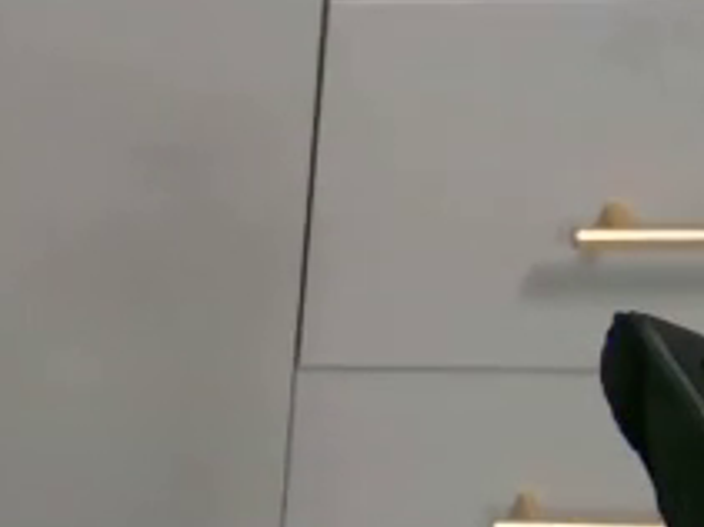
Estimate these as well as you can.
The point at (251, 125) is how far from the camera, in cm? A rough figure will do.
Depth: 49 centimetres.
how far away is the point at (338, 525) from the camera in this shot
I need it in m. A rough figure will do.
Roughly 0.64 metres.
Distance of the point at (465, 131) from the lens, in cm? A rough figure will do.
About 51 centimetres.
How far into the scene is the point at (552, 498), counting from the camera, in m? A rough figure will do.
Close to 0.65 metres.
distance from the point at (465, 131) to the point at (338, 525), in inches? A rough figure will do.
That's roughly 10 inches.
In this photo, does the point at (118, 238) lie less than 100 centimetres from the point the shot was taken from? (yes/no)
Yes.
